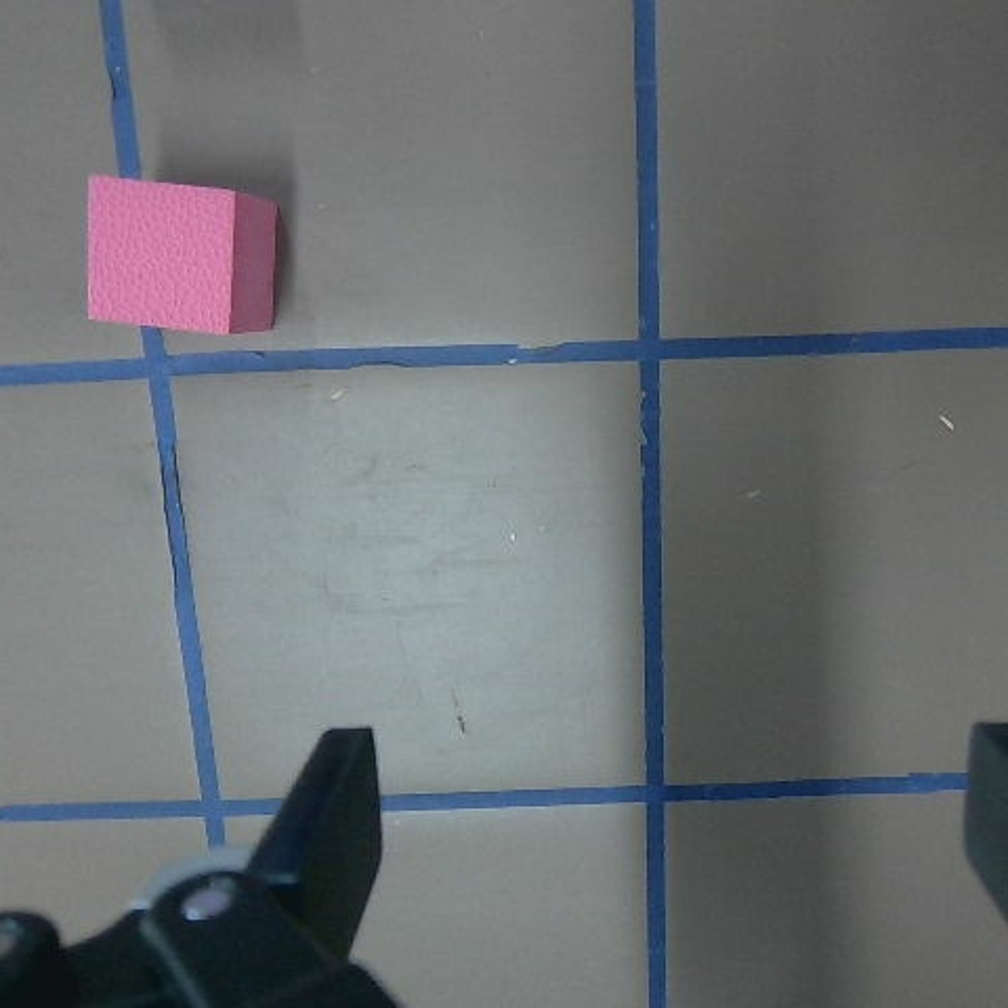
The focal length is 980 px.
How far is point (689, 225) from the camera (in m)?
0.47
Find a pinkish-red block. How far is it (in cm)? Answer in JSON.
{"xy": [179, 253], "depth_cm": 41.0}
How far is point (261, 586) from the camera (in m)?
0.51
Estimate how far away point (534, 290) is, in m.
0.48
